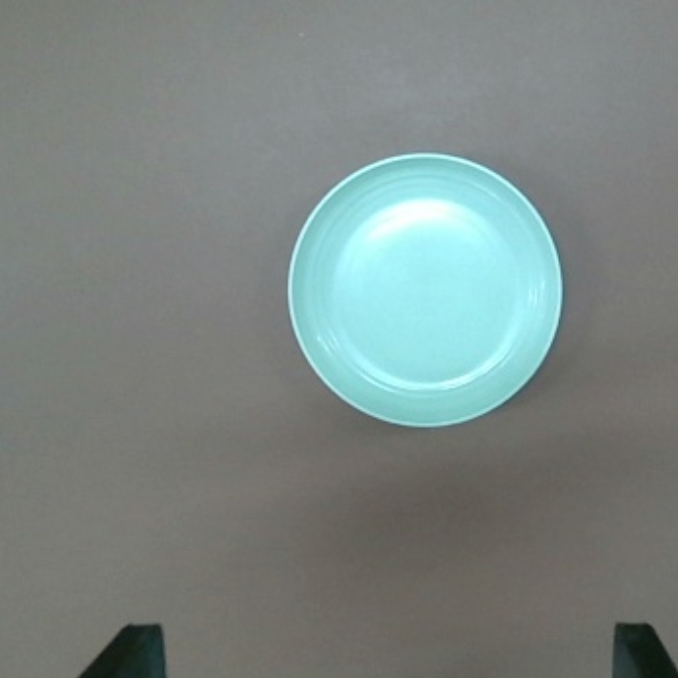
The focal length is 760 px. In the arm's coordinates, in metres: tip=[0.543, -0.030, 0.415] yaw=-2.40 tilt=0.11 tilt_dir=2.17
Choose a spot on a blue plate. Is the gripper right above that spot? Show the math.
Blue plate: at (426, 287)
Where the gripper would land: (434, 325)
Offset right in the image ≈ -0.006 m
Offset up in the image ≈ 0.029 m
Image right, in the arm's axes = (cos(yaw), sin(yaw)) = (cos(-2.40), sin(-2.40)) = (-0.737, -0.675)
Image up, in the arm's axes = (-sin(yaw), cos(yaw)) = (0.675, -0.737)
Move = offset right × image right + offset up × image up = -0.006 × (-0.737, -0.675) + 0.029 × (0.675, -0.737) = (0.024, -0.017) m
Goal = tip + move = (0.543, -0.030) + (0.024, -0.017) = (0.567, -0.047) m
Length of the move = √(0.024² + (-0.017)²) = 0.029 m
Lined up (within 0.02 m)? 0.029 ≥ 0.02, so no
